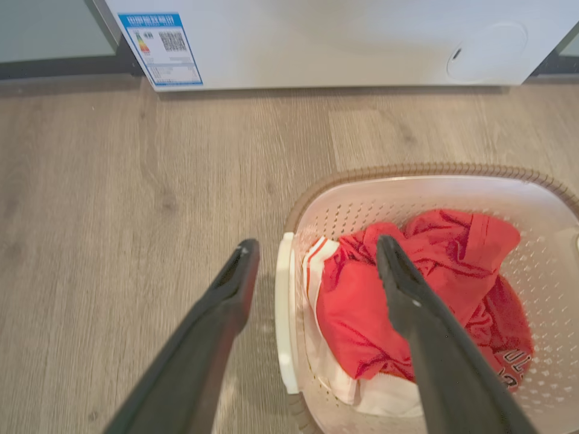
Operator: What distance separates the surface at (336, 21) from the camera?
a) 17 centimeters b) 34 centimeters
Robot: b
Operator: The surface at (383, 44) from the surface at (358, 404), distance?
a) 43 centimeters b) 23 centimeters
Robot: a
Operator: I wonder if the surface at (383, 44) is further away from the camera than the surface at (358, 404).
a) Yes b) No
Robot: a
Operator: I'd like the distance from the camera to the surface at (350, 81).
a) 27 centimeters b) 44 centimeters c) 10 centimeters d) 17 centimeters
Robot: b
